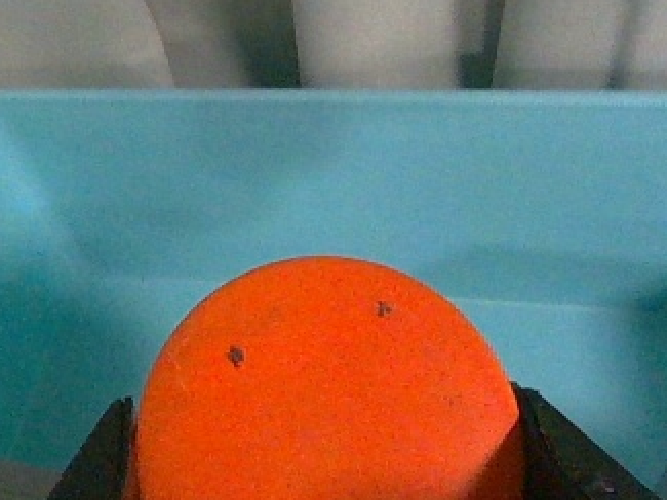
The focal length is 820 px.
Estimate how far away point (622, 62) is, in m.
0.24
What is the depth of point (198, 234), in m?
0.32
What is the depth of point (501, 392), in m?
0.09
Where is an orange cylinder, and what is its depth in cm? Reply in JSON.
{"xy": [327, 453], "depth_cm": 8.6}
